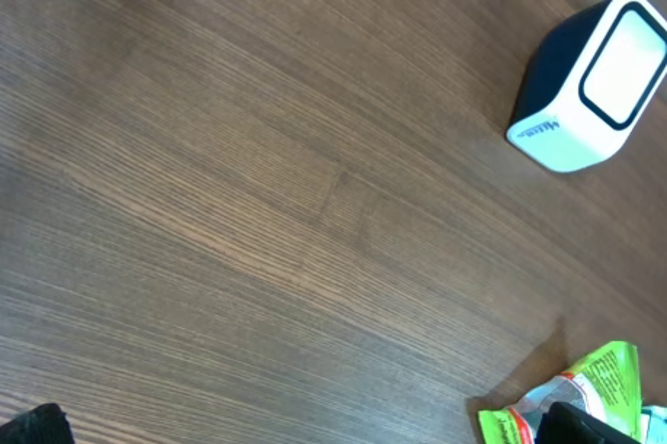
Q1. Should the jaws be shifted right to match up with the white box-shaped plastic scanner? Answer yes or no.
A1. Yes

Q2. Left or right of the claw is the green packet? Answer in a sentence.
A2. Aligning the TCP with the green packet requires a shift to the right.

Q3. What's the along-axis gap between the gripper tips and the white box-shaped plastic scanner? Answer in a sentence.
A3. The along-axis distance from the fingertips to the white box-shaped plastic scanner works out to 0.334 m.

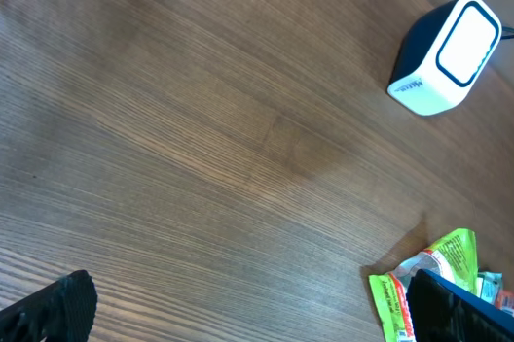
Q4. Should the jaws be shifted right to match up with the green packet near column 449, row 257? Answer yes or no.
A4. Yes

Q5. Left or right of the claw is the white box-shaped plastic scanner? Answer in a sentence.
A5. Aligning the TCP with the white box-shaped plastic scanner requires a shift to the right.

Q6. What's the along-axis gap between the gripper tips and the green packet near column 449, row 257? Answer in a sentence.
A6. The along-axis distance from the fingertips to the green packet near column 449, row 257 works out to 0.260 m.

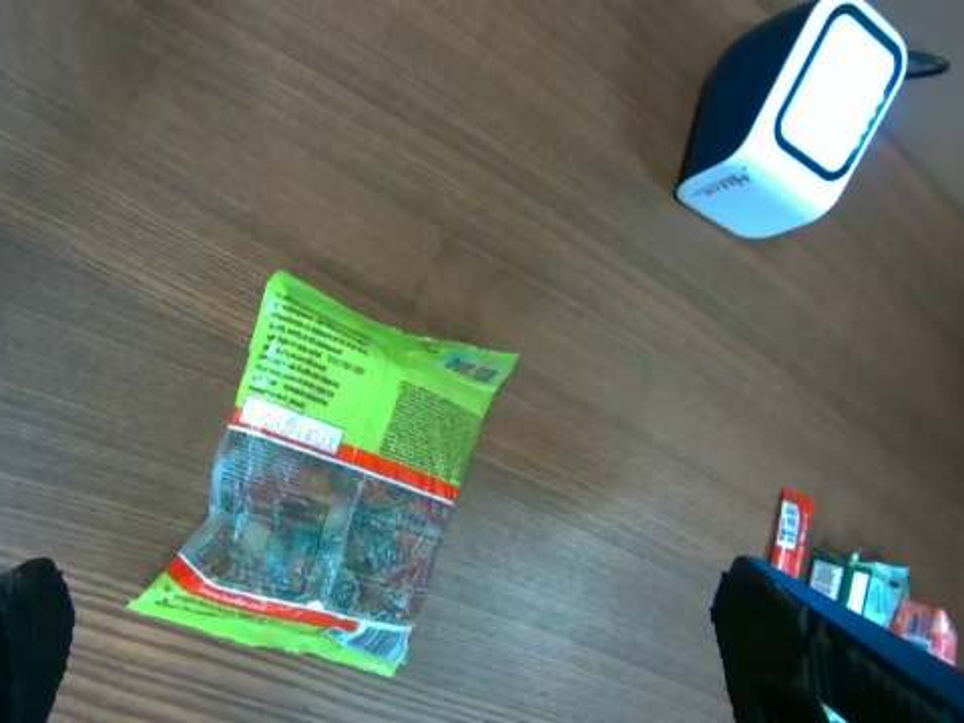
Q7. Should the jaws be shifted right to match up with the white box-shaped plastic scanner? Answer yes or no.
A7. Yes

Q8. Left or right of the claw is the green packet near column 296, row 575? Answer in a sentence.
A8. Aligning the TCP with the green packet near column 296, row 575 requires a shift to the left.

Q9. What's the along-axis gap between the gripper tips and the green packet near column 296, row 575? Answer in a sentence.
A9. The along-axis distance from the fingertips to the green packet near column 296, row 575 works out to 0.147 m.

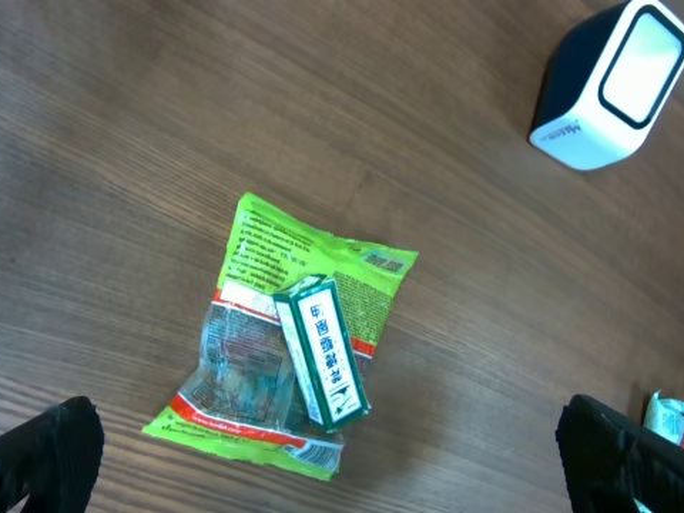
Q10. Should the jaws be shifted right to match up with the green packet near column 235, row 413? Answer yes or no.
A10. No

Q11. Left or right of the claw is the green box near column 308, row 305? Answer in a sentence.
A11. Aligning the TCP with the green box requires a shift to the left.

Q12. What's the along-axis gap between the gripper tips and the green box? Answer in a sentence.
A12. The along-axis distance from the fingertips to the green box works out to 0.172 m.

